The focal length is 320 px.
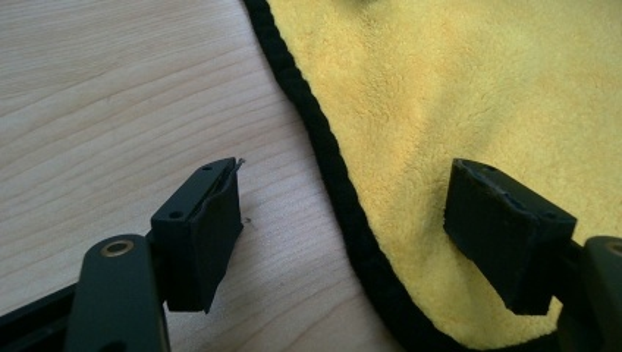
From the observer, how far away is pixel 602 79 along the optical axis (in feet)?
0.439

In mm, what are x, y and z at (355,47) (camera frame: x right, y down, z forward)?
(19, -56, 137)

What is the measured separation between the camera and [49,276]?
0.099 m

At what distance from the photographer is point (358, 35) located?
0.459ft

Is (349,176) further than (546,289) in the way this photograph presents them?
Yes

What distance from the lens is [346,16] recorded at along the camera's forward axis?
145 millimetres

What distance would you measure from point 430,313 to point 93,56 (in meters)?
0.165

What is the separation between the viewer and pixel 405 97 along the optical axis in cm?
11.0

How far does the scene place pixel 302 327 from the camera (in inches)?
3.67

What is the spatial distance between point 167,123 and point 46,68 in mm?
65

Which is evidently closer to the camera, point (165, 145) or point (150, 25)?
point (165, 145)

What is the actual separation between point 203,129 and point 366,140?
6.3cm

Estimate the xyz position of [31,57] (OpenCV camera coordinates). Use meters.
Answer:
(-0.123, -0.052, 0.139)

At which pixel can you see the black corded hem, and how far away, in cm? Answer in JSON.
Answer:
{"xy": [345, 213], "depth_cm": 10.7}

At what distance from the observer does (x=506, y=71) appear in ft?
0.403

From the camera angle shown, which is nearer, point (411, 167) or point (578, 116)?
point (411, 167)

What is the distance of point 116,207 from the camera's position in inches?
4.28

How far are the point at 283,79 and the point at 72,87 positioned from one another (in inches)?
3.47
